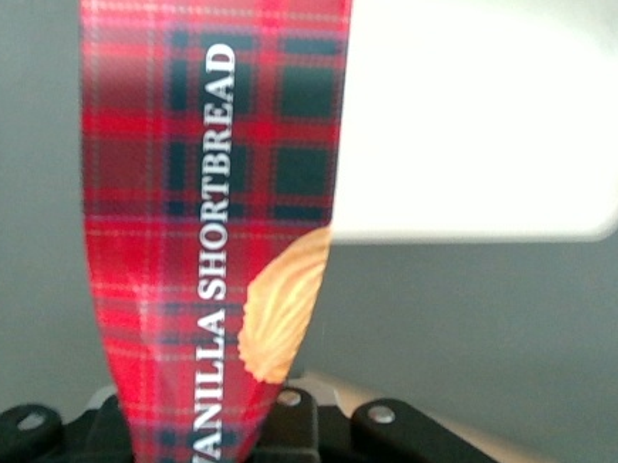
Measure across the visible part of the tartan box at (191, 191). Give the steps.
Physical size ≈ 3.9 cm
Edge pixels: (85, 189), (333, 195)
Size in the image = √((333 - 85)² + (195 - 189)²) = 248 px
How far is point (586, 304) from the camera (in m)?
0.58
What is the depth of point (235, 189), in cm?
8.4
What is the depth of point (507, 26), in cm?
49.2
